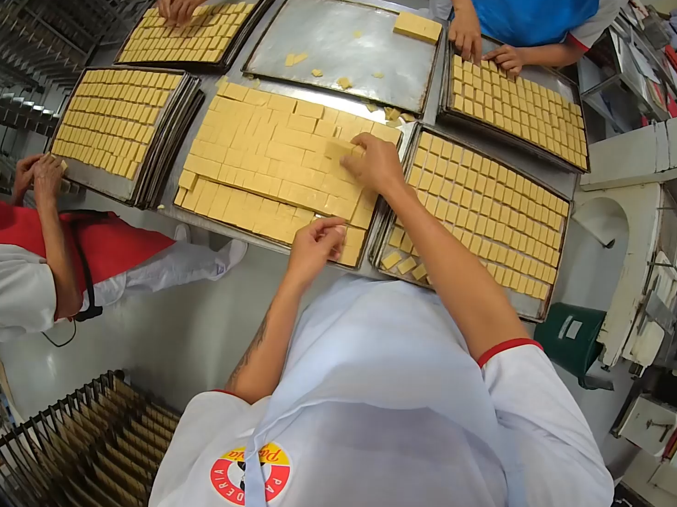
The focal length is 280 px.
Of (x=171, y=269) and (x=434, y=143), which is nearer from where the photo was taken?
(x=434, y=143)

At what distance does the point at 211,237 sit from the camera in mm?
1387

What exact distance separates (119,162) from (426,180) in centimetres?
65.5

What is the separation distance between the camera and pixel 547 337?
1251mm

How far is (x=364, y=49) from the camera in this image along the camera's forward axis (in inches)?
21.80

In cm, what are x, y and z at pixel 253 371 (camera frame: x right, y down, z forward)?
(-12.9, 17.8, 38.6)

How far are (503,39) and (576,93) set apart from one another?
0.900 ft

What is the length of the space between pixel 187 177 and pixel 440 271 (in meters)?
0.520

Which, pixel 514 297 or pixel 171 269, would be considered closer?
pixel 514 297

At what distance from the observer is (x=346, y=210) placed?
1.763 feet

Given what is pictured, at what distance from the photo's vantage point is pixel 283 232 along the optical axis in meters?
0.562

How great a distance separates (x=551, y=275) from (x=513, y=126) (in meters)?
0.363

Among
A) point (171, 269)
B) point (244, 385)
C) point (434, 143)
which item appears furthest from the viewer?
point (171, 269)

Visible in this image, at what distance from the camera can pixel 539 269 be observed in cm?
53.3

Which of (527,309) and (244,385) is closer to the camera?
(244,385)

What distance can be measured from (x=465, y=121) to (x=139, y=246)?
3.069 ft

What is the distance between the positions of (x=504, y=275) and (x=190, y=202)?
693 millimetres

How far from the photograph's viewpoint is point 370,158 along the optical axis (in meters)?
0.446

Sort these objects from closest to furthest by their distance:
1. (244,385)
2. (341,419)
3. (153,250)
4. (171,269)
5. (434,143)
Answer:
(341,419) → (244,385) → (434,143) → (153,250) → (171,269)

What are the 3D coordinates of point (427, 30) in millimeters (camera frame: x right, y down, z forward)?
(218, -561, 521)

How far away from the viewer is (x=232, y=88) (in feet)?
1.691

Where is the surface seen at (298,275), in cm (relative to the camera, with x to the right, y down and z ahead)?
(-6.3, 3.4, 43.6)

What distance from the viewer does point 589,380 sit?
32.78 inches
